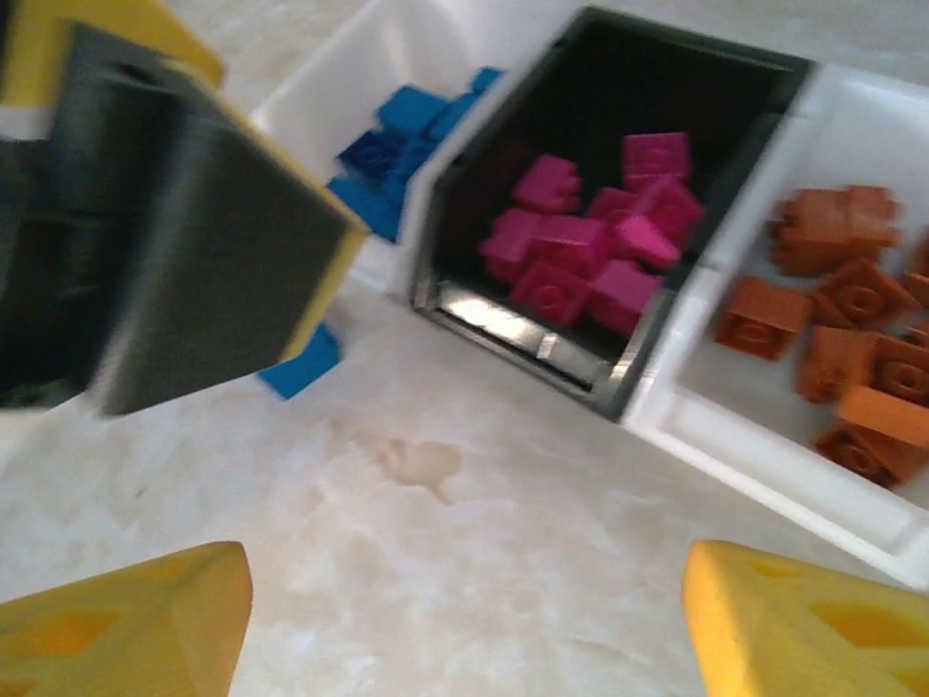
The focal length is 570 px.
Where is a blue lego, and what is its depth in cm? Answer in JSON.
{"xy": [288, 378], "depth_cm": 30.4}
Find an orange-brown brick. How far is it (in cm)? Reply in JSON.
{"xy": [765, 315], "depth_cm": 25.2}
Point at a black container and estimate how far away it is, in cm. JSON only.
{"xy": [617, 76], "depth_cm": 30.9}
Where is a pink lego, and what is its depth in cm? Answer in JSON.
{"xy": [546, 189], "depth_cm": 30.4}
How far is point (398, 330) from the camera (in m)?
0.323
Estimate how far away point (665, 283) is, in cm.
21.9
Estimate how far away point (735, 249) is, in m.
0.219
